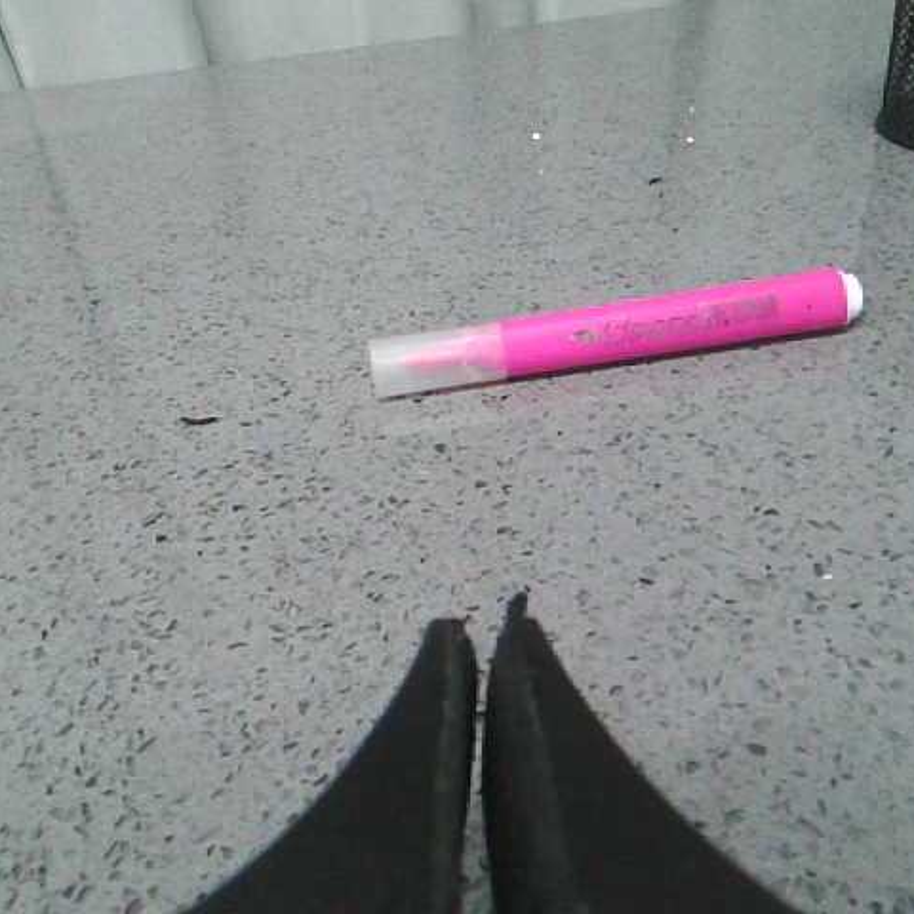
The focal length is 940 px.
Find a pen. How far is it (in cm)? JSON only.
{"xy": [821, 299], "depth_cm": 24.8}
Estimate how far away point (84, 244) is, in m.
0.352
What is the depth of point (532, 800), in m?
0.075
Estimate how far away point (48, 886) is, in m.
0.147
